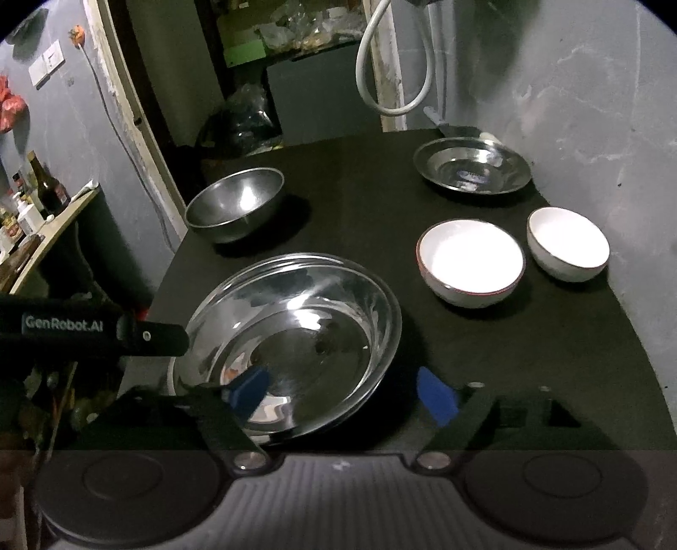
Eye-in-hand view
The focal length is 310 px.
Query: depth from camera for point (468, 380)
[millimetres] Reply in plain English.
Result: In camera coordinates, point (468, 380) has a depth of 201 mm.
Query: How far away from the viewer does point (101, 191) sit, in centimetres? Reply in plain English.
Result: The camera is separated from point (101, 191) by 80.0 cm.
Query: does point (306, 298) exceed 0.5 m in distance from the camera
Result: No.
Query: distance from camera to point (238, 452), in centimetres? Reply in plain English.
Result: The distance between the lens and point (238, 452) is 5.6 cm.
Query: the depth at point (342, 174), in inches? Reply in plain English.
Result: Point (342, 174) lies at roughly 17.0 in from the camera.
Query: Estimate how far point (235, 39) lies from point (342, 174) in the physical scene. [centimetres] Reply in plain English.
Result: The 3D distance between point (342, 174) and point (235, 39) comes to 187.4 cm.
